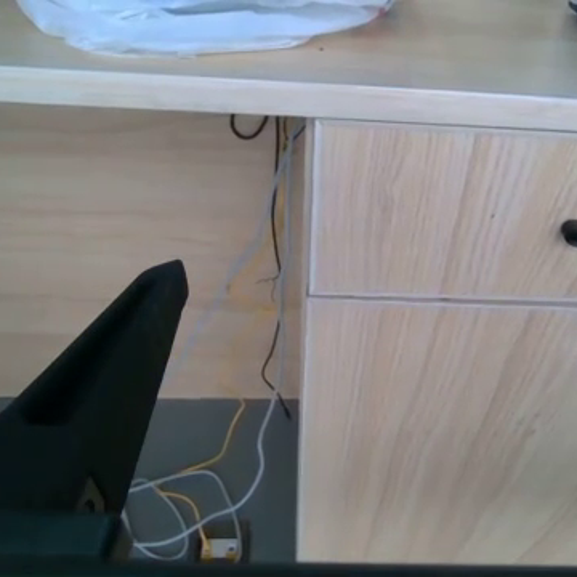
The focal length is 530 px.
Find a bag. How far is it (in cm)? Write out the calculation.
Location: (114, 26)
Endpoints: (39, 28), (350, 28)
Apparent span = 350 - 39 = 311 px
True span ≈ 16.5 cm
Distance = focal length × true span / apparent span = 530 × 16.5 / 311 = 28.1 cm
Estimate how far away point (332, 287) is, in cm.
35.5
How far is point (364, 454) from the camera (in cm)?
51.1
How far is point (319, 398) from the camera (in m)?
0.44
